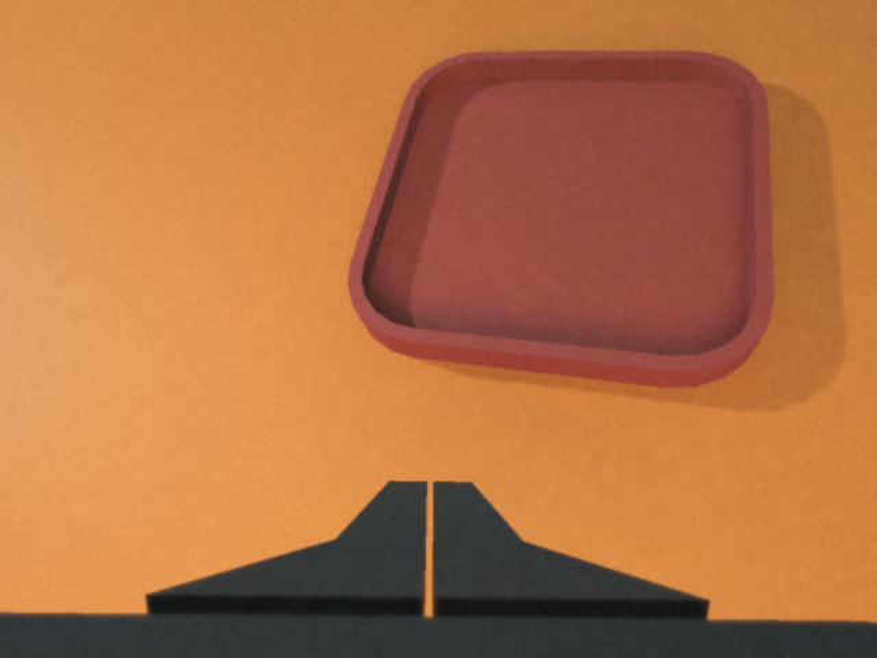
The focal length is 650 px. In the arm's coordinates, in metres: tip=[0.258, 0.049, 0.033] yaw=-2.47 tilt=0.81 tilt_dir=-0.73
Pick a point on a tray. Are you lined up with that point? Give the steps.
Tray: at (574, 217)
Where the gripper would land if lowered straight down: (494, 594)
Error right in the picture ≈ 0.040 m
Error up in the picture ≈ 0.147 m
Picture right, in the arm's axes = (cos(yaw), sin(yaw)) = (cos(-2.47), sin(-2.47)) = (-0.783, -0.622)
Picture up, in the arm's axes = (-sin(yaw), cos(yaw)) = (0.622, -0.783)
Move = error right × picture right + error up × picture up = 0.040 × (-0.783, -0.622) + 0.147 × (0.622, -0.783) = (0.060, -0.140) m
Target = tip + move = (0.258, 0.049) + (0.060, -0.140) = (0.318, -0.091) m
Length of the move = √(0.060² + (-0.140)²) = 0.152 m
Lined up (within 0.02 m)? 0.152 ≥ 0.02, so no
